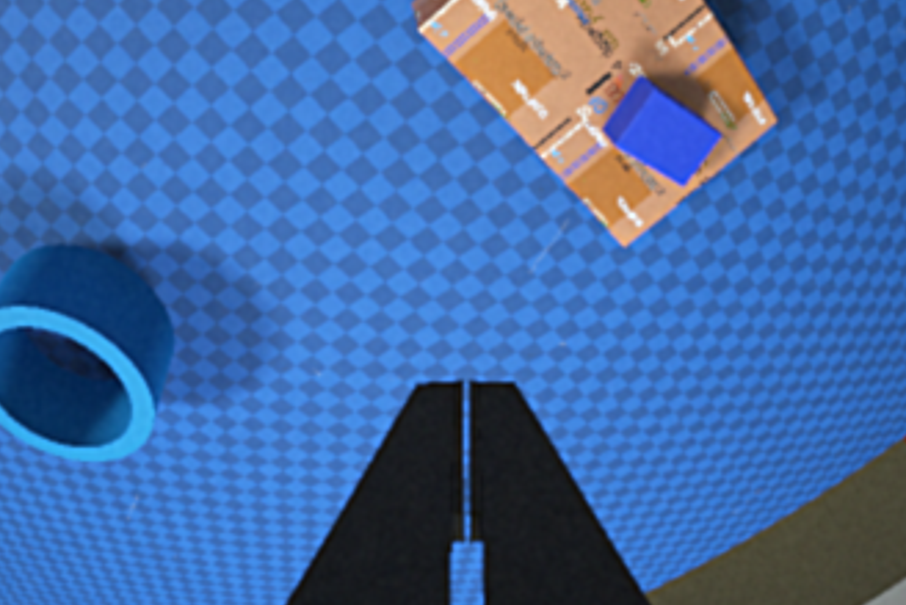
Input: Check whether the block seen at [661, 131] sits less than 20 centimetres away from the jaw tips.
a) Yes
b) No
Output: a) Yes
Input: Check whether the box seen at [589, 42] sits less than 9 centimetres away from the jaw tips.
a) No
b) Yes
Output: a) No
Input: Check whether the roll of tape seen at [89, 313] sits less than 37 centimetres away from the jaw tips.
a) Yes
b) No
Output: a) Yes
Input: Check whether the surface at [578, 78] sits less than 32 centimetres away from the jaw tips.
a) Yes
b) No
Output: a) Yes
